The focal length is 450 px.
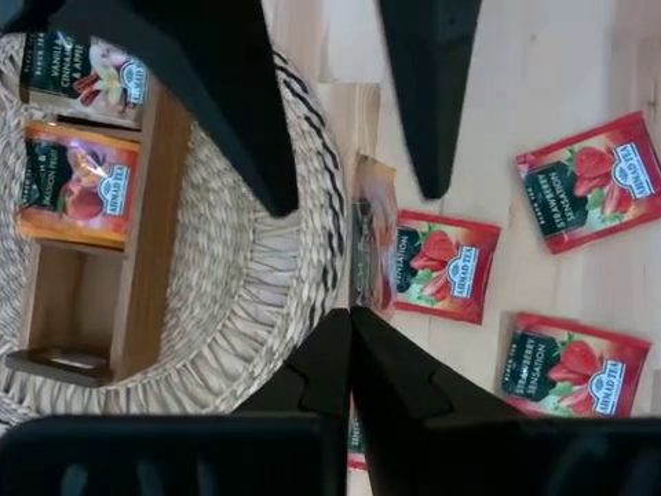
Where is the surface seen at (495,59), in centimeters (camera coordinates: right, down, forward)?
(10.4, -12.0, 28.8)

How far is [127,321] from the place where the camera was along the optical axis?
28.1cm

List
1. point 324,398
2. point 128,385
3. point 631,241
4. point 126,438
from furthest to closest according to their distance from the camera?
point 128,385 → point 631,241 → point 324,398 → point 126,438

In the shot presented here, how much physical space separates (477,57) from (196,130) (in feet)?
0.646

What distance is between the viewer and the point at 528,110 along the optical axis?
0.285 meters

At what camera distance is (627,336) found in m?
0.275

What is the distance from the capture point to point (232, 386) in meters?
0.317

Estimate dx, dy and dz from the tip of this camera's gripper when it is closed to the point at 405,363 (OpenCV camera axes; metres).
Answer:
(0.007, -0.001, -0.034)

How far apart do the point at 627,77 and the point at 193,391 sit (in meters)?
0.353

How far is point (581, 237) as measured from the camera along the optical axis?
0.278 metres

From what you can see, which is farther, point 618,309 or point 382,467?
point 618,309

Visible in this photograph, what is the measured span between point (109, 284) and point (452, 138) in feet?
0.984

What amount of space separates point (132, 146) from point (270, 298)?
135mm

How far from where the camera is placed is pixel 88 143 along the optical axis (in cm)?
27.6

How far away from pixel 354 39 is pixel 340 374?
28.3 cm

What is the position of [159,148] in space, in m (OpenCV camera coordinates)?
(-0.111, -0.064, 0.284)

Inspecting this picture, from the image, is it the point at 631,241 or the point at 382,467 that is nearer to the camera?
the point at 382,467

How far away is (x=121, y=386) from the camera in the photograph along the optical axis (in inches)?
13.14

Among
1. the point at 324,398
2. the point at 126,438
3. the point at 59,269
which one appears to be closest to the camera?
the point at 126,438

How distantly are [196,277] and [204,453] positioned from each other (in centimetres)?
30.0

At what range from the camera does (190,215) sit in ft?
1.055

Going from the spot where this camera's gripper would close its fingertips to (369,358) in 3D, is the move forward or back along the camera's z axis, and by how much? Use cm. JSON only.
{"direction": "back", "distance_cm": 2.8}

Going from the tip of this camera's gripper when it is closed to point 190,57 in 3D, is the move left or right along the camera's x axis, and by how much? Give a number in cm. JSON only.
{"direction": "left", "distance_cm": 4.1}

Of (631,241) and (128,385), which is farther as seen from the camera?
(128,385)

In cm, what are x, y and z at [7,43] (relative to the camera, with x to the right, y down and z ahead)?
(-26.1, -16.6, 34.8)

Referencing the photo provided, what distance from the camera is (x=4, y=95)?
0.349 metres

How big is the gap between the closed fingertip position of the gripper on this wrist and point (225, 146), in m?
0.063
